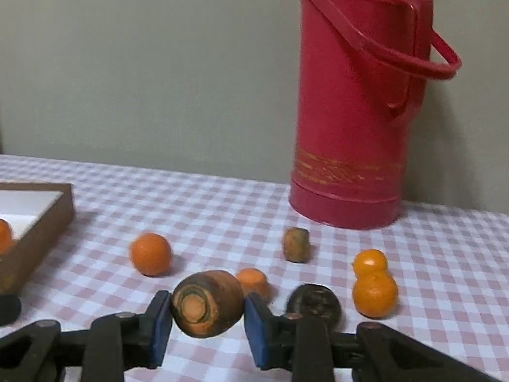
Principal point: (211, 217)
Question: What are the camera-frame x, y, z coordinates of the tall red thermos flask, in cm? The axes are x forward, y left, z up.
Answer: (37.1, -15.0, 10.1)

